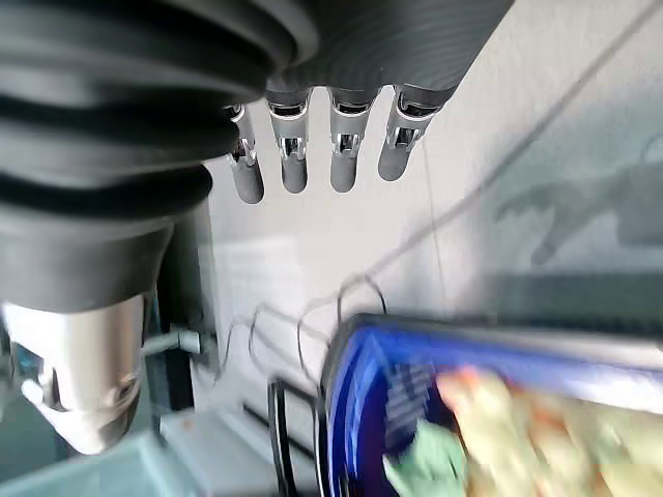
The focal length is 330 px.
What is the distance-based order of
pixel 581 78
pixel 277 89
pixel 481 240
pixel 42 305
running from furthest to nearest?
pixel 481 240 > pixel 581 78 > pixel 277 89 > pixel 42 305

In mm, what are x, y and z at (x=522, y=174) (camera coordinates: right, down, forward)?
(294, -121, 456)

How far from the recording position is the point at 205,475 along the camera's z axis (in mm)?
852

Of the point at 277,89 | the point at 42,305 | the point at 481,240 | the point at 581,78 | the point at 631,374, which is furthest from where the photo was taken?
the point at 481,240

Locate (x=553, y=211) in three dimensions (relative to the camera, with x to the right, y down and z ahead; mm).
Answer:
(320, -65, 431)

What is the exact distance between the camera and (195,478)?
847mm

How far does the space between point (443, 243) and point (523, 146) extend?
180 millimetres

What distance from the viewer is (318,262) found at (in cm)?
85.1

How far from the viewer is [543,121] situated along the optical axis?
1.413ft

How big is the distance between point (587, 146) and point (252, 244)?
89.8cm

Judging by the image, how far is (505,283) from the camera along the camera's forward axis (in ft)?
1.60

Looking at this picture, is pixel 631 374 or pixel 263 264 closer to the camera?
pixel 631 374

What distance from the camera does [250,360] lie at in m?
1.15

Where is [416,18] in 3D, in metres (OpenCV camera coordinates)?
(0.022, -0.051, 0.068)

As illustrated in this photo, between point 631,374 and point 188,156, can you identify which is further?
point 631,374

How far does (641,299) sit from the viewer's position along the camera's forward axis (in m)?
0.37

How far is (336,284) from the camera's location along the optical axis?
0.81 metres

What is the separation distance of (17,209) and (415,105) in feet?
0.42

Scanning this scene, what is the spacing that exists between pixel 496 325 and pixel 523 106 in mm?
390

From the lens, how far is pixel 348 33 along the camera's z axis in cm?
6.9

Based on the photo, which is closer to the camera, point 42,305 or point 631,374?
point 42,305

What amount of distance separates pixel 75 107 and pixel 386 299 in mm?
668

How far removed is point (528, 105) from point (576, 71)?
0.06m
